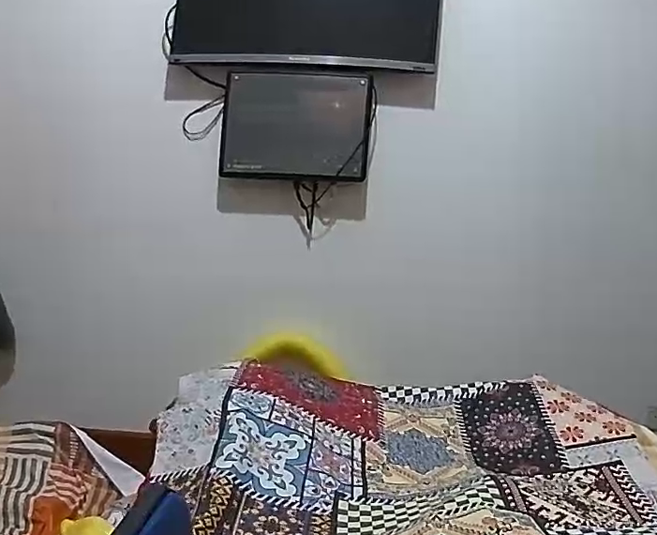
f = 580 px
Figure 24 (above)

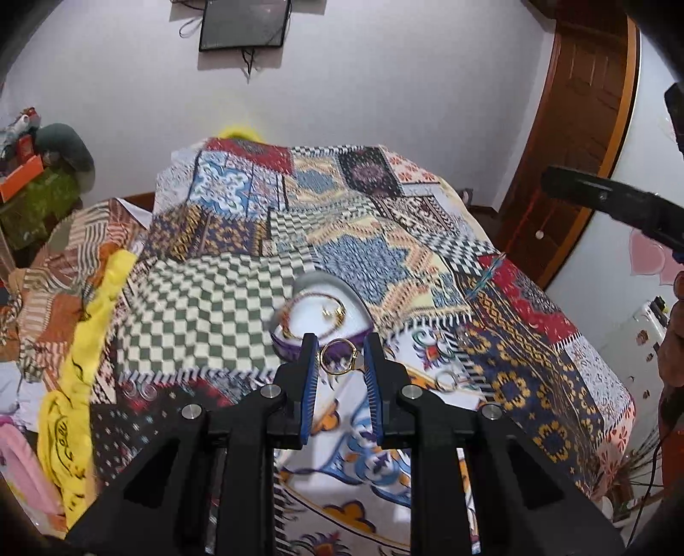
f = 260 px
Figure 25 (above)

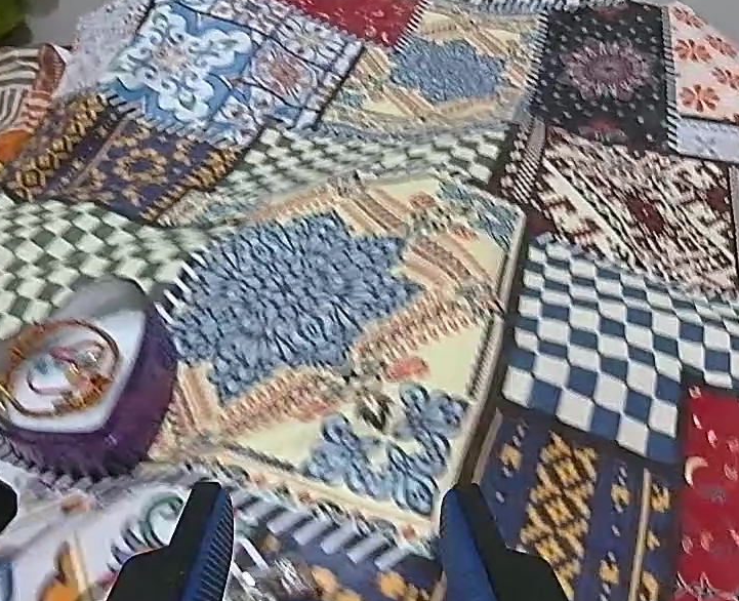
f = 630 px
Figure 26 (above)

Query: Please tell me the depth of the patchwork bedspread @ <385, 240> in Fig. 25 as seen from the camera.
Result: 0.39 meters.
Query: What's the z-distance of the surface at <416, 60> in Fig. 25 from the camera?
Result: 1.07 meters.
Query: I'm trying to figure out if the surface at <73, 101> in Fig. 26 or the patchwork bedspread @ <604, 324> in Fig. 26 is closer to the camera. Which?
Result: The patchwork bedspread @ <604, 324> in Fig. 26.
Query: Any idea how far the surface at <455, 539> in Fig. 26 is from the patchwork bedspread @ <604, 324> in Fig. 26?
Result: 0.21 meters.
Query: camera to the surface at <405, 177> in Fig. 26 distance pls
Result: 0.39 meters.
